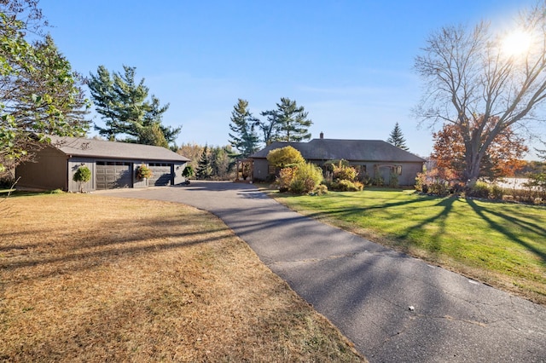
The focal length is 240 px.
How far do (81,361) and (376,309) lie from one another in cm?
313

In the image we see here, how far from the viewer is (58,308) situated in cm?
293

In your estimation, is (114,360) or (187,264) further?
(187,264)

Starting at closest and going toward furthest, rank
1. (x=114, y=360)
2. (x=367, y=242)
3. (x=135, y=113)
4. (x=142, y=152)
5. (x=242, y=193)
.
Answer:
(x=114, y=360), (x=367, y=242), (x=242, y=193), (x=142, y=152), (x=135, y=113)

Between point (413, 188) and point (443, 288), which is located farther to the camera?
point (413, 188)

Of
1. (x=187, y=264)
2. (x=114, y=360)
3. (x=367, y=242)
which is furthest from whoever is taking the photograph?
(x=367, y=242)

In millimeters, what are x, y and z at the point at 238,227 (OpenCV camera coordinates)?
(-1035, 1367, 7125)

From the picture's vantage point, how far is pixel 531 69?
16.3 meters

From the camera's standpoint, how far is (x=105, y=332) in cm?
248

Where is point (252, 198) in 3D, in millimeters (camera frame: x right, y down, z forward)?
(-1108, 966, 13141)

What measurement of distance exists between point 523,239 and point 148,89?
37.6m

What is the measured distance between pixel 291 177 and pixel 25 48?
568 inches

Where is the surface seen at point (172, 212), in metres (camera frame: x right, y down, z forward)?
(-3.82, 1.19, 9.05)

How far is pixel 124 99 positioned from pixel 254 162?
19689mm

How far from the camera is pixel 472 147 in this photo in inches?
733

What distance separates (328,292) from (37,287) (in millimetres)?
4164

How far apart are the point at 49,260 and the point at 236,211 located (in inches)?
227

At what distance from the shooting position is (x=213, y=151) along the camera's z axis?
33.4 meters

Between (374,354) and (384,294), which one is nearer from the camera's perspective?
(374,354)

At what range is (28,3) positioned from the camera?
4.52 metres

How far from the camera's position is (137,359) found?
212 centimetres

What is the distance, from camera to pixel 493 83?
18.0 m

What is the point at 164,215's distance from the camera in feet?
28.0
